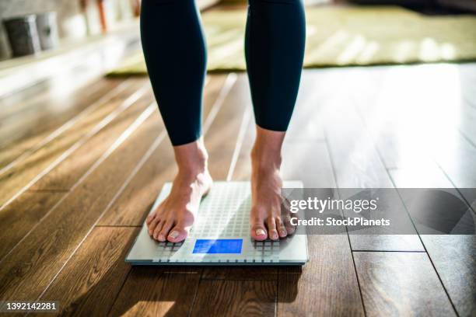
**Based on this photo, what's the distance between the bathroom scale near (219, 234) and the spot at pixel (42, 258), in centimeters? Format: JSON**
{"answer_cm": 31.8}

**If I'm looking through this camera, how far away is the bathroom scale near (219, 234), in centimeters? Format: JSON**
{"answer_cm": 114.4}

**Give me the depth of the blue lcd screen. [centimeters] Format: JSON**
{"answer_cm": 111.4}

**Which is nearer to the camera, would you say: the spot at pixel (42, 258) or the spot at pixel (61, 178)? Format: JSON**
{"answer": "spot at pixel (42, 258)"}

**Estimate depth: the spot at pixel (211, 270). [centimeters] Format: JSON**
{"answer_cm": 108.2}

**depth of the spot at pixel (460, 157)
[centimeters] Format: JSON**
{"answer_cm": 136.3}

